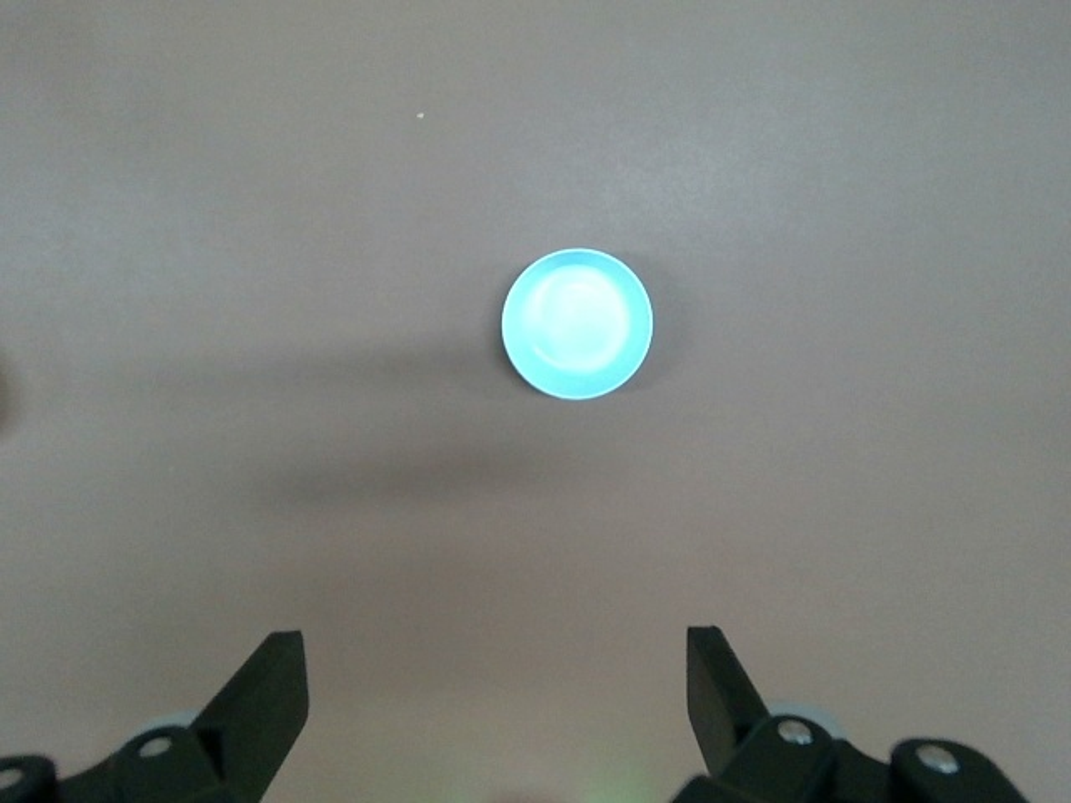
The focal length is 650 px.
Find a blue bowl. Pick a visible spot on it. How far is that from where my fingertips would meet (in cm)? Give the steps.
Where the fingertips would meet: at (497, 639), depth: about 16.4 cm
Blue bowl: at (578, 327), depth: about 56.1 cm
Forward = object depth - fingertip depth = 56.1 - 16.4 = 39.7 cm
Right of the fingertips: about 4.4 cm
Down from the fingertips: about -12.6 cm
Straight-line distance = sqrt(forward^2 + right^2 + down^2) = sqrt(39.7^2 + 4.4^2 + (-12.6)^2) = 41.9 cm
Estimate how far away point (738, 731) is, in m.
0.113
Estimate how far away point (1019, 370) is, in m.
0.556
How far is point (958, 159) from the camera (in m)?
0.522
